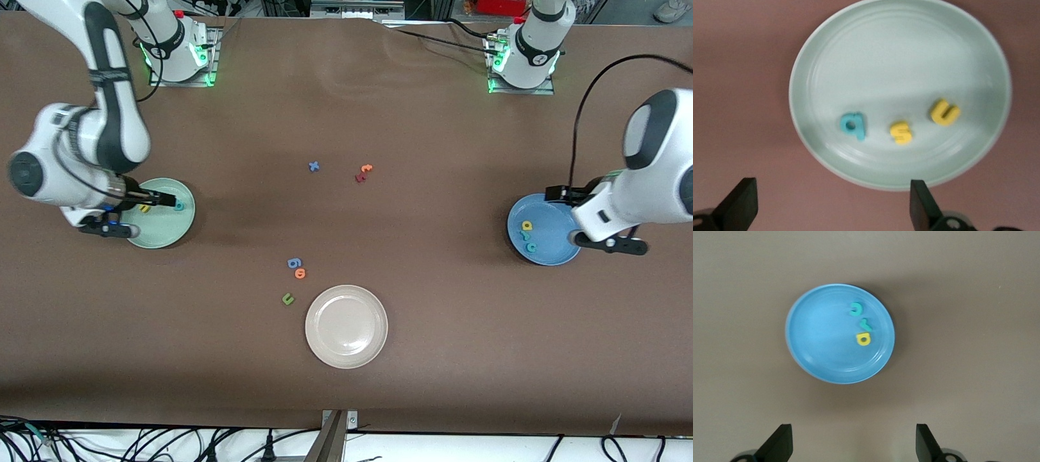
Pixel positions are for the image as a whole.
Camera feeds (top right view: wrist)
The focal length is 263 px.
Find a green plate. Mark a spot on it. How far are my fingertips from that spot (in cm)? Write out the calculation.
Where the fingertips would meet: at (836, 185), depth ≈ 16.4 cm
Green plate: at (899, 48), depth ≈ 23.9 cm
Forward = object depth - fingertip depth = 23.9 - 16.4 = 7.5 cm
Right of the fingertips ≈ 5.3 cm
Down from the fingertips ≈ -9.7 cm
Total distance = √(forward² + right² + down²) = √(7.5² + 5.3² + (-9.7)²) = 13.4 cm
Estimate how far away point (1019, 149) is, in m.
0.270
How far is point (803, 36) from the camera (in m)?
0.247
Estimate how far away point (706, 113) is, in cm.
29.6
